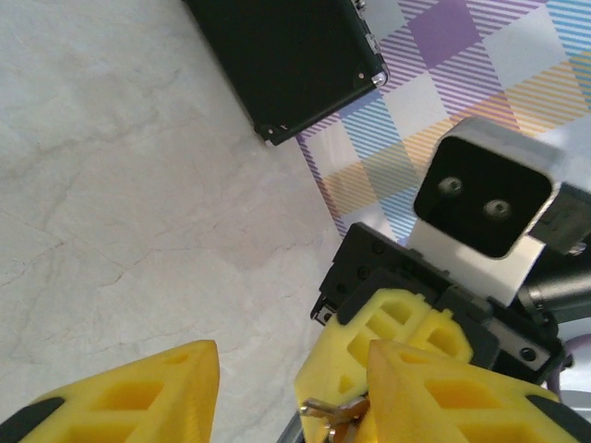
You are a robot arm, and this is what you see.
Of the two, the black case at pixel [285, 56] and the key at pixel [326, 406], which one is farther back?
black case
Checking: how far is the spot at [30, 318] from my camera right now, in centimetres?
25.6
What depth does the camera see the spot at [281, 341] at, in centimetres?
45.8
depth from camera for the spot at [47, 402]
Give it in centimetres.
6.2
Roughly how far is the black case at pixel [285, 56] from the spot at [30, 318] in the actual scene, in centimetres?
43.0
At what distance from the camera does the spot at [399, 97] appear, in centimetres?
64.9
